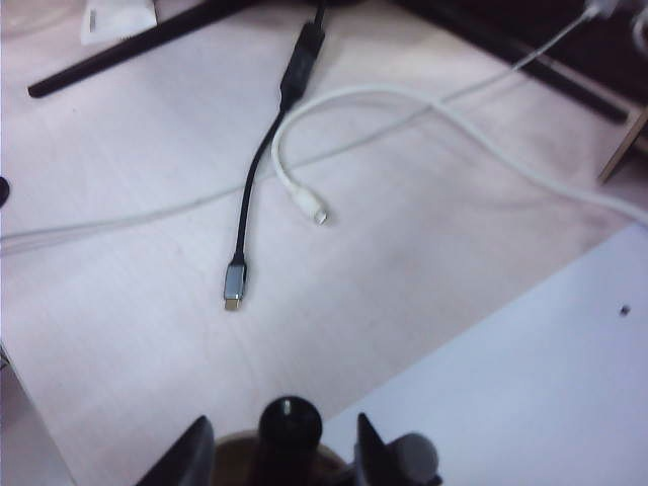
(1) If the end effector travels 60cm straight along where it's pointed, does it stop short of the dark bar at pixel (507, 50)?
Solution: nope
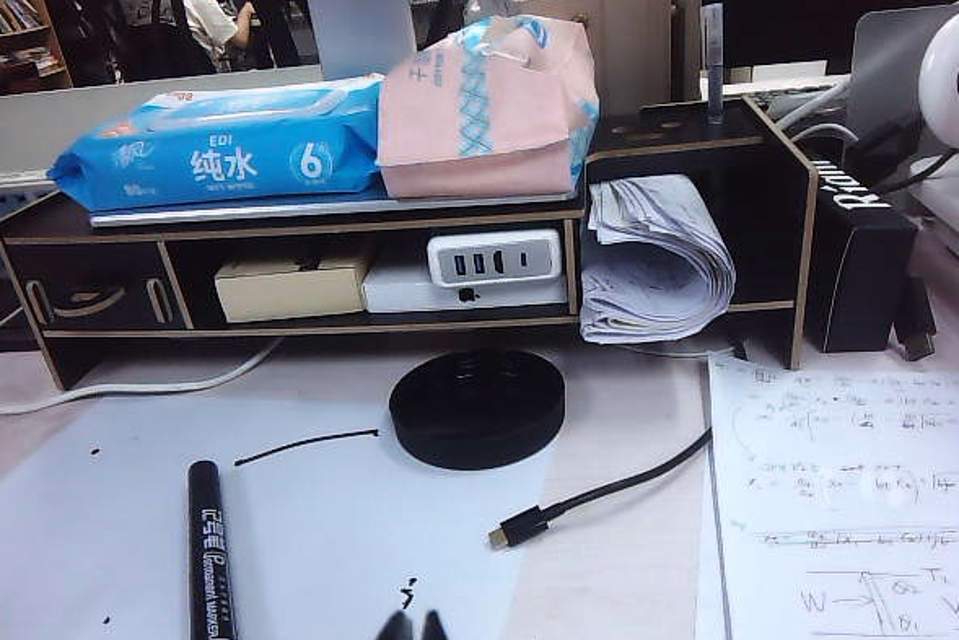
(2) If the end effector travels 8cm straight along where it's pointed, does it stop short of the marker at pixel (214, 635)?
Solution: yep
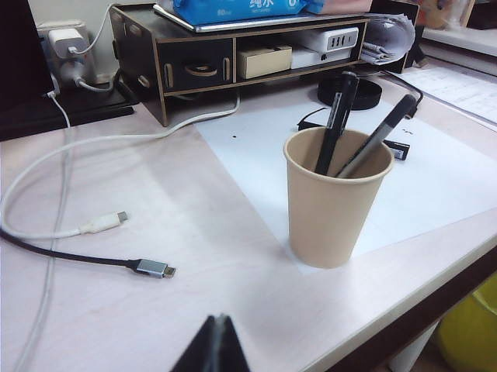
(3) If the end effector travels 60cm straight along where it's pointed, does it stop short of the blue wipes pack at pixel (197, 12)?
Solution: nope
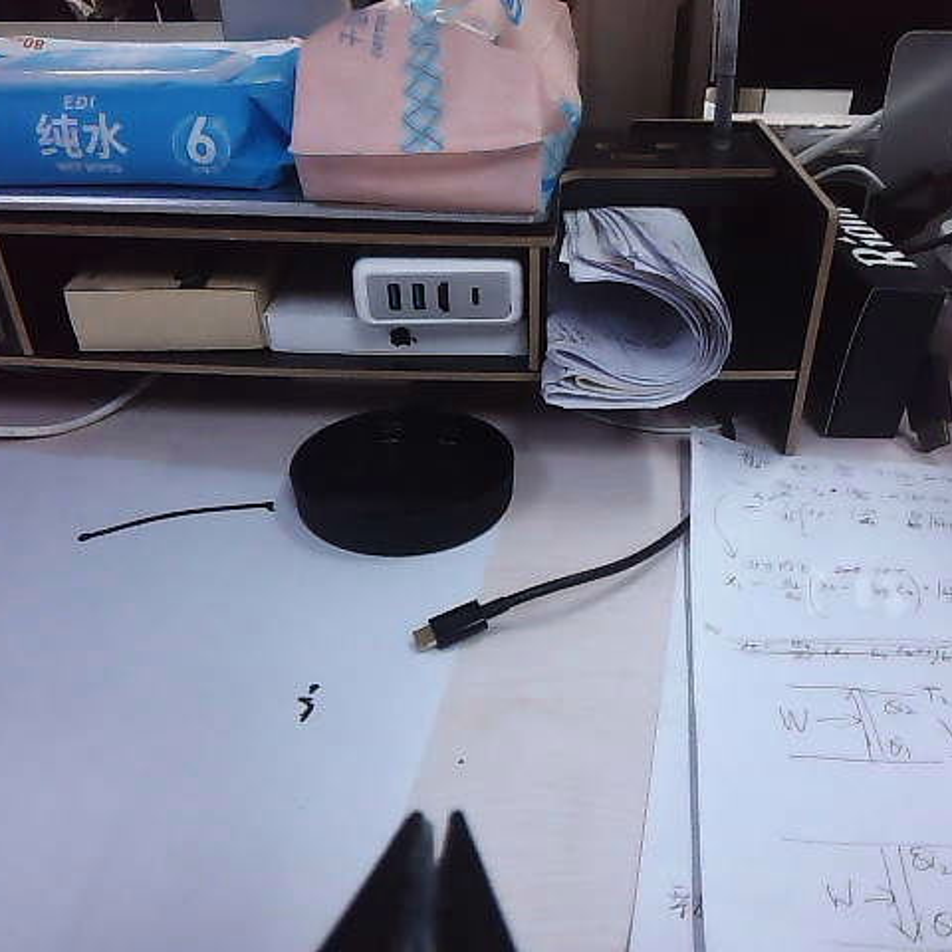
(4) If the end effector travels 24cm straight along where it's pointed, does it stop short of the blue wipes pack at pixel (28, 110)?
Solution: yep
